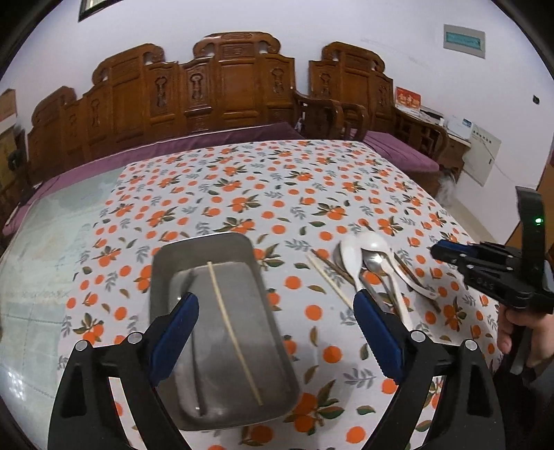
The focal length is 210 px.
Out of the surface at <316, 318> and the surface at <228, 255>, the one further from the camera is the surface at <228, 255>.
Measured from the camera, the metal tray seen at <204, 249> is 26.0 cm away.
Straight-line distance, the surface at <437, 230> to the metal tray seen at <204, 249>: 45.1 cm.
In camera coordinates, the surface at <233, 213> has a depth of 36.7 cm.
